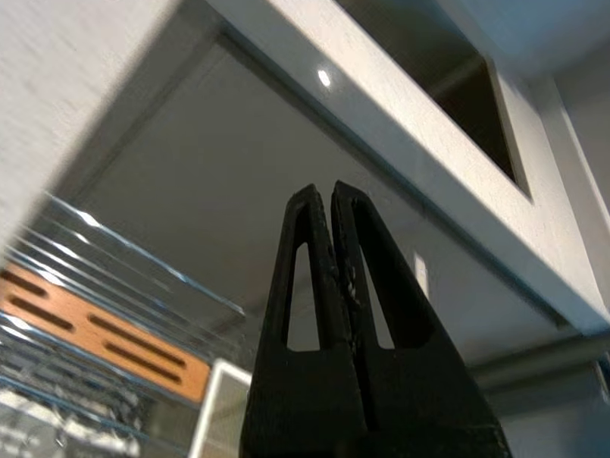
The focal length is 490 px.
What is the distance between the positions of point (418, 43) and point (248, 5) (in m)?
0.576

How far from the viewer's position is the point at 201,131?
21.04 inches

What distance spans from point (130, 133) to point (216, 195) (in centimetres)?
12.5

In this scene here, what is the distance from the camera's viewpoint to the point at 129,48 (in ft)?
0.867

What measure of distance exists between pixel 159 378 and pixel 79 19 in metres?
0.348

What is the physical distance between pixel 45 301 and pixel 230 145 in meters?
0.244

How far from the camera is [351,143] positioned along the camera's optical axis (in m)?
0.533

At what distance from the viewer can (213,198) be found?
2.020 feet

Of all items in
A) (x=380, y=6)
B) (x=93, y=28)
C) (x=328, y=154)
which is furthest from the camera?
(x=380, y=6)

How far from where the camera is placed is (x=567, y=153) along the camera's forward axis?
843 millimetres

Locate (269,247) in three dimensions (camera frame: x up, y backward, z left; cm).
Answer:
(-2.6, -67.8, 5.0)

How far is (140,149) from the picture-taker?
564 mm

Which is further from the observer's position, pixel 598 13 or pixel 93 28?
pixel 598 13

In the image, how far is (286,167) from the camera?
1.844 ft

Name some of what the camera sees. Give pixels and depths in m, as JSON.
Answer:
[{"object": "wood strip", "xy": [94, 333], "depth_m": 0.457}]

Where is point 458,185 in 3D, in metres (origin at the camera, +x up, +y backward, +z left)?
(0.045, -0.519, -0.160)

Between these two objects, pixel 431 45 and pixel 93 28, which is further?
pixel 431 45

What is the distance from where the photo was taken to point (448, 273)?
0.669 m
